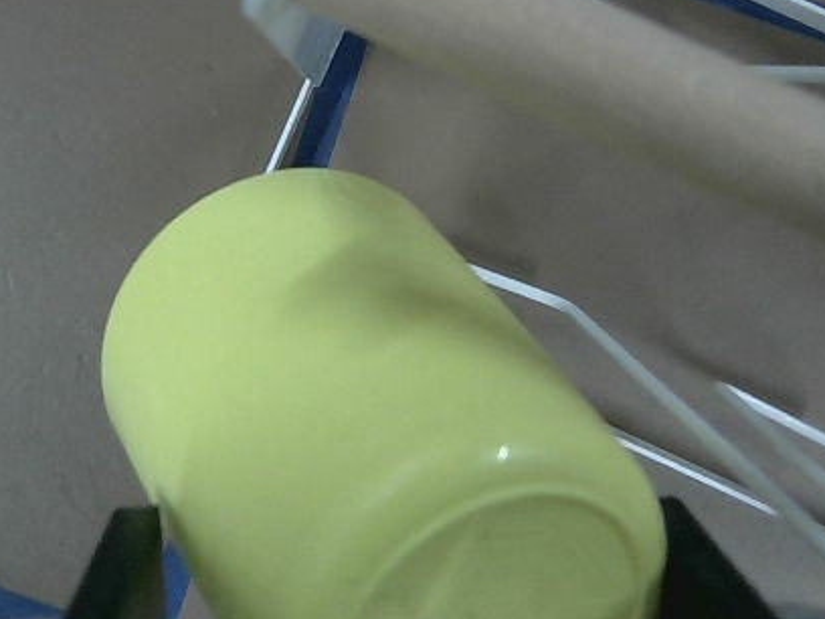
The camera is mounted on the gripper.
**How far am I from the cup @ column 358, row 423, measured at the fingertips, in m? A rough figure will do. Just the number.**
0.05

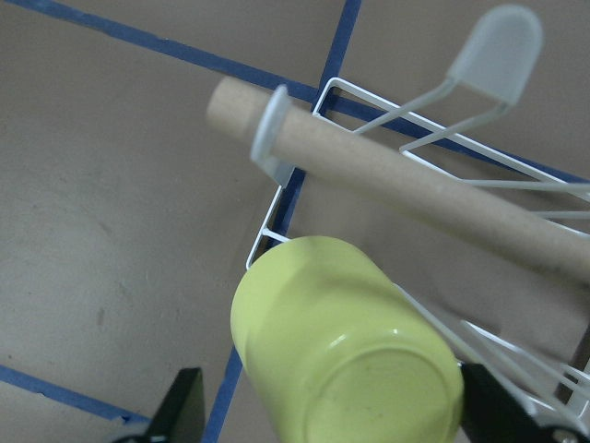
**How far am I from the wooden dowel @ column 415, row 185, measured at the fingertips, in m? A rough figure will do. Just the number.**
0.09

